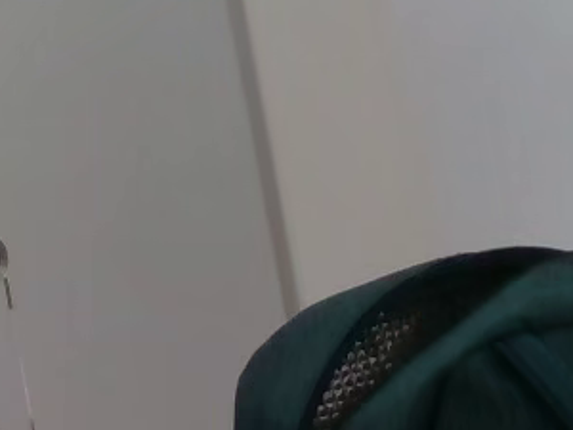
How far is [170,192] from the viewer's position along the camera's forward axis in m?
1.415

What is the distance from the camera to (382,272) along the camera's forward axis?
119.2 cm

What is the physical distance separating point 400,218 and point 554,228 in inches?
9.79

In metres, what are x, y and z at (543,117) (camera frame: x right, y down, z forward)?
(0.191, -0.073, 0.885)

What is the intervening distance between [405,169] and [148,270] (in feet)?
1.418

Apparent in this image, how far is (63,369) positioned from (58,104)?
0.323m

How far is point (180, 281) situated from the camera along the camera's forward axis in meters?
1.417

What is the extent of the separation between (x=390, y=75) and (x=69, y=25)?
0.480 meters

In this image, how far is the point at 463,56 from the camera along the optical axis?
3.167 ft

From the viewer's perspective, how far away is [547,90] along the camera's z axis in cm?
87.6

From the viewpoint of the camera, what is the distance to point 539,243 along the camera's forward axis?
0.923 m

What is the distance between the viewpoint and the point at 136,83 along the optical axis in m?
1.408

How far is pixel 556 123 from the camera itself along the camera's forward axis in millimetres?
872

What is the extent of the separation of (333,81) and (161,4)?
30.6cm

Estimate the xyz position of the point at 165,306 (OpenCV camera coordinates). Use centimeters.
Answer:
(-14.9, 11.3, 141.3)

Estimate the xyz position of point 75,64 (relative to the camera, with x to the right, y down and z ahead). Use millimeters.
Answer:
(-257, -185, 1394)

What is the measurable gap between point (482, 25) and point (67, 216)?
637 mm

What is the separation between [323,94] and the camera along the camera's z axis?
4.092 ft
